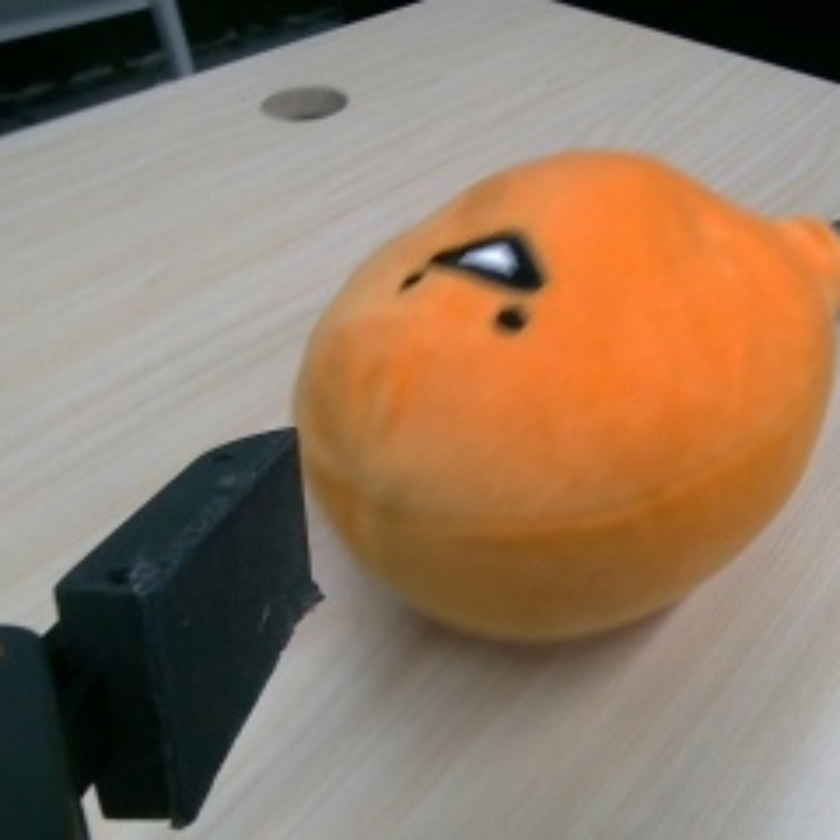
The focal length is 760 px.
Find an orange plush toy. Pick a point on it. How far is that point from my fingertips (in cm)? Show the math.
Where the fingertips would meet: pixel (596, 470), depth ≈ 11.4 cm
Orange plush toy: pixel (565, 383), depth ≈ 14.2 cm
Ahead = object depth − fingertip depth = 14.2 − 11.4 = 2.8 cm
Right of the fingertips ≈ -0.3 cm
Down from the fingertips ≈ -1.4 cm
Total distance = √(ahead² + right² + down²) = √(2.8² + (-0.3)² + (-1.4)²) = 3.1 cm
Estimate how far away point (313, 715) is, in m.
0.19
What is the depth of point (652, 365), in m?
0.15
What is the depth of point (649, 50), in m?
0.51
